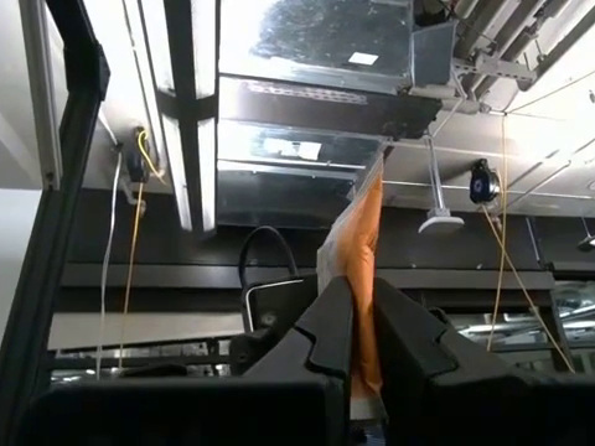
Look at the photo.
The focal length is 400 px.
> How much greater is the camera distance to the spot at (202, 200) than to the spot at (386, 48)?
0.30m
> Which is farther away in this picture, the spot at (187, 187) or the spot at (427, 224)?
the spot at (427, 224)
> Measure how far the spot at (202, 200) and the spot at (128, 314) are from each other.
1.85m
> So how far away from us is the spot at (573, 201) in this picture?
3.82m
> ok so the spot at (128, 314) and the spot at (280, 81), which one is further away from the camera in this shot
the spot at (128, 314)
